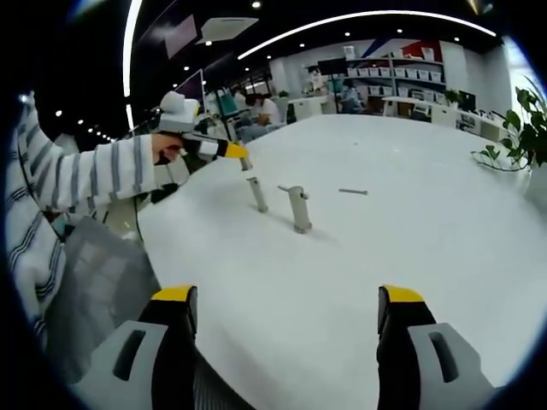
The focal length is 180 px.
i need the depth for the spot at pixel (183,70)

321.2 centimeters

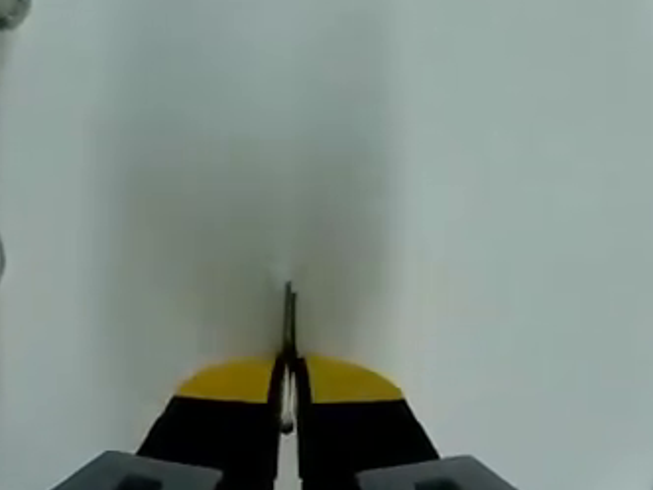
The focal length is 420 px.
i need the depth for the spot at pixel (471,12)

12.7 centimeters

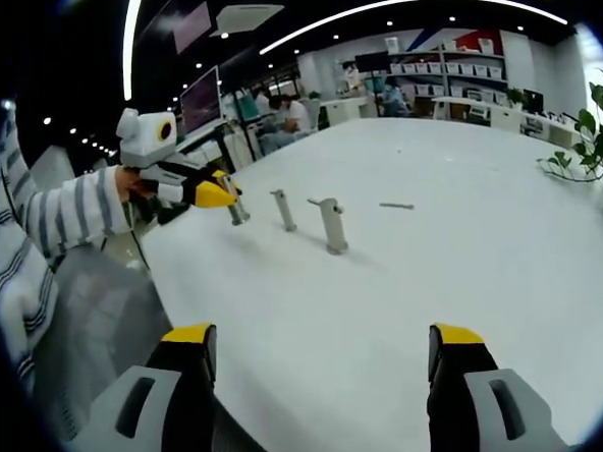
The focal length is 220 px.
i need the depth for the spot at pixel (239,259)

29.4 centimeters

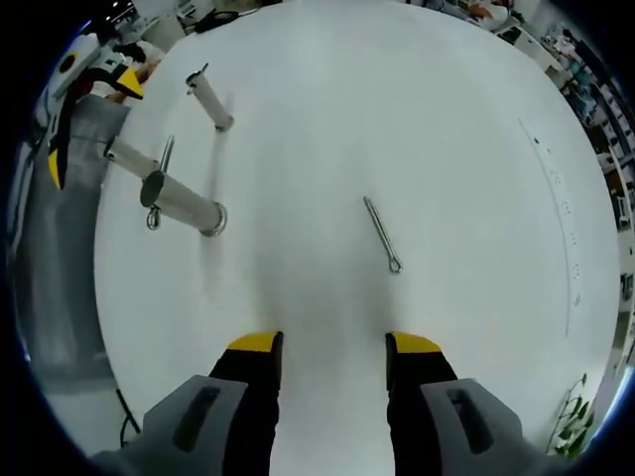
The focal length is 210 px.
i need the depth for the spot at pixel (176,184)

8.2 centimeters

